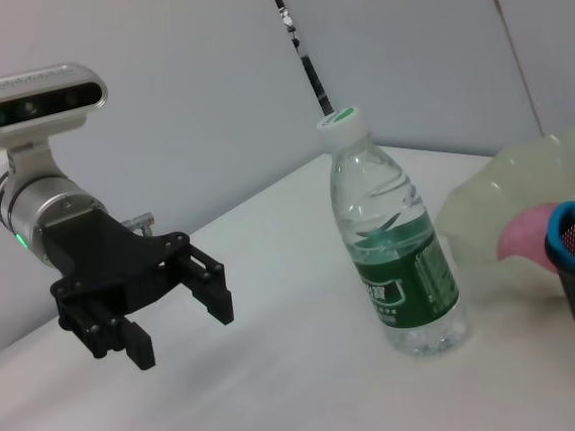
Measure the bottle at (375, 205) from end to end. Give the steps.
True span ≈ 18.2 cm
Edge pixels: (337, 112), (437, 352)
Span in pixels = √((437 - 337)² + (352 - 112)²) = 260 px
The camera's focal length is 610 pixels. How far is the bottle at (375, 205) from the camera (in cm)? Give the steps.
Distance = focal length × true span / span in pixels = 610 × 18.2 / 260 = 42.7 cm
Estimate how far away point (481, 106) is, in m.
0.665
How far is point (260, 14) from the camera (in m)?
0.918
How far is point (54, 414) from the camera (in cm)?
60.0
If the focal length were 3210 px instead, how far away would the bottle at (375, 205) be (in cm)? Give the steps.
Distance = focal length × true span / span in pixels = 3210 × 18.2 / 260 = 224.7 cm
